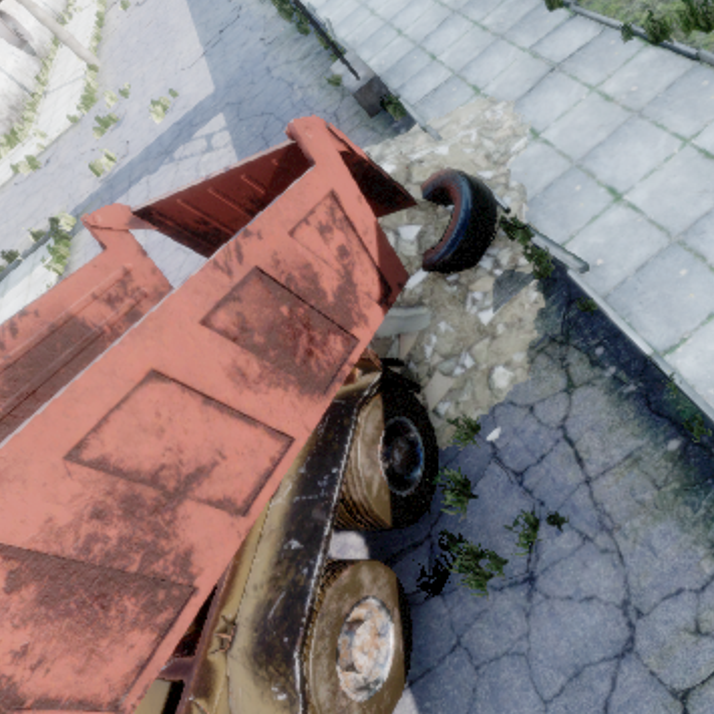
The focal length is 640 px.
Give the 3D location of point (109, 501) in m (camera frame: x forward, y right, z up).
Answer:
(3.82, -1.26, -0.73)

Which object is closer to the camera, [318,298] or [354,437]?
[318,298]

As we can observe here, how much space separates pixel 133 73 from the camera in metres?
24.8

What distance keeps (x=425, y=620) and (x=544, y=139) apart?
602 centimetres

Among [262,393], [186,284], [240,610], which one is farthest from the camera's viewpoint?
[240,610]

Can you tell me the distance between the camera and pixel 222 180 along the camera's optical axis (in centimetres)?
679

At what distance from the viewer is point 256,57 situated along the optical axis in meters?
17.4

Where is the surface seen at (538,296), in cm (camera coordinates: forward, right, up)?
(689, 202, 68)

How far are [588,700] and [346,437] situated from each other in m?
2.66

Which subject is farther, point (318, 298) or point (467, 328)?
point (467, 328)

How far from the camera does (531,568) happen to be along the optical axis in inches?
220

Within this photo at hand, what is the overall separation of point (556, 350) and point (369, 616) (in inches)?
118

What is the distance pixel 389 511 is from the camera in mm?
5934

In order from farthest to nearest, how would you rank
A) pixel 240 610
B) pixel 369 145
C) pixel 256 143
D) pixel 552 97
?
pixel 256 143
pixel 369 145
pixel 552 97
pixel 240 610

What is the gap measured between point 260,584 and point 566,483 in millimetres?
2658

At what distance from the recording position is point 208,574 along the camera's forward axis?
166 inches

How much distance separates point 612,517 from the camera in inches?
209

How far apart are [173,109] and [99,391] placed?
1746cm

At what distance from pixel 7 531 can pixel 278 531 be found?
2.43 meters

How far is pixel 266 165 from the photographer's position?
6.47 m

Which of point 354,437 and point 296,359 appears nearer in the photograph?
point 296,359

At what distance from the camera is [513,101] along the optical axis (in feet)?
29.5

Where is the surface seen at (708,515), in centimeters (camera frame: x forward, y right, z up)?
(478, 272, -122)
